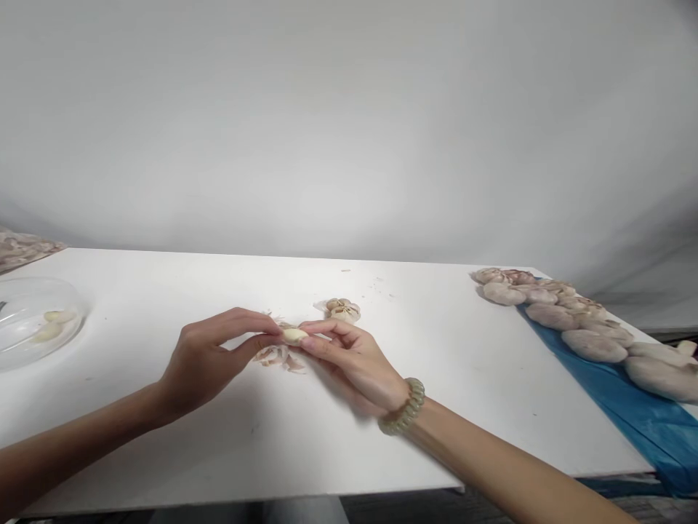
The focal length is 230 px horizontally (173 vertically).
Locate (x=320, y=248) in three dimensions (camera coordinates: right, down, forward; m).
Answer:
(-0.080, -0.049, 0.623)

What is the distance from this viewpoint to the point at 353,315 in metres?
0.33

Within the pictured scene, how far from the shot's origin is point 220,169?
0.50 m

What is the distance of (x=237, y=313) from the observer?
18.7cm

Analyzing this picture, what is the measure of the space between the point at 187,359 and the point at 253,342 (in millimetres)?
56

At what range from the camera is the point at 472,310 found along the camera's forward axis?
1.515ft

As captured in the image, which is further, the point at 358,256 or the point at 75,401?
the point at 358,256

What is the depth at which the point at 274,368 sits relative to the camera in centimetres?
25.3

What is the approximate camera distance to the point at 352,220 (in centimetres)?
63.0

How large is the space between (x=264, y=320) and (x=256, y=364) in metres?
0.11

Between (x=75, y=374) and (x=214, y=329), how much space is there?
19.8 cm

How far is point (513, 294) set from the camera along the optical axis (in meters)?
0.48

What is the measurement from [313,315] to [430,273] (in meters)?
0.31

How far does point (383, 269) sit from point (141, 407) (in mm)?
449

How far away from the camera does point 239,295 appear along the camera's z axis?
335 millimetres

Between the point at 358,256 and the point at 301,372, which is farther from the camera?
the point at 358,256

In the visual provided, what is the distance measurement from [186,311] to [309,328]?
0.20 m

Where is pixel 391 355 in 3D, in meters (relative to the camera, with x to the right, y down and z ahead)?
(0.052, 0.162, 0.322)

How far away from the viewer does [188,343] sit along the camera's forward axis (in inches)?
5.86

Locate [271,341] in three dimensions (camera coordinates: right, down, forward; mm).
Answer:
(-70, 97, 200)
